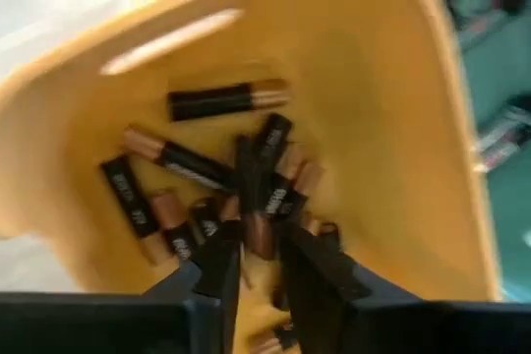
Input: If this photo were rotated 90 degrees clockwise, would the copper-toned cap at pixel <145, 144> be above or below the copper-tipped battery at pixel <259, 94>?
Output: Above
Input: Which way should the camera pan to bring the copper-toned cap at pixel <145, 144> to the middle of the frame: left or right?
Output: Left
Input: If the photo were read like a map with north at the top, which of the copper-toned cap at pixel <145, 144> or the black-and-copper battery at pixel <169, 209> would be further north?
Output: The copper-toned cap
